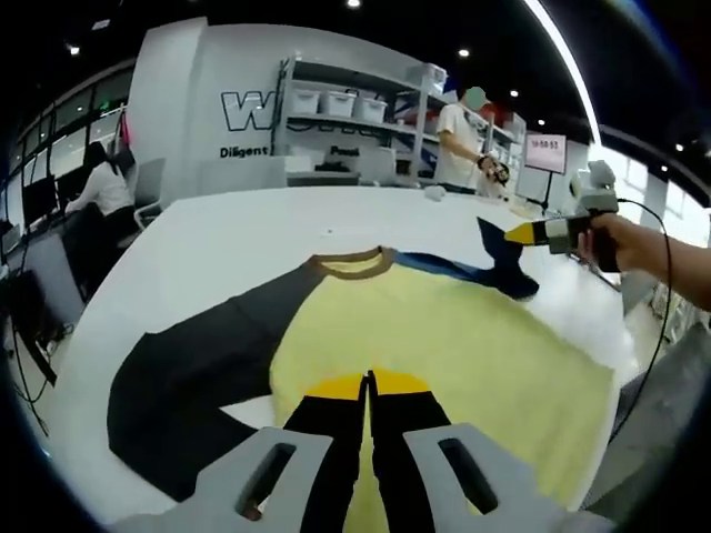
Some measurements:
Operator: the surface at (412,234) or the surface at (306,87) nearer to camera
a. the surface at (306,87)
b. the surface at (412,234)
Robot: b.
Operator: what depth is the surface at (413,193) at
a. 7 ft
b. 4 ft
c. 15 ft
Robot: b.
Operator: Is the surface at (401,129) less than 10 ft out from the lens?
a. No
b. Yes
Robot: b.
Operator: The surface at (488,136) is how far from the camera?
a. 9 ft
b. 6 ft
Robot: a.
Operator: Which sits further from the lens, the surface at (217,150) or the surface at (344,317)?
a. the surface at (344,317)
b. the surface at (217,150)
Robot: b.
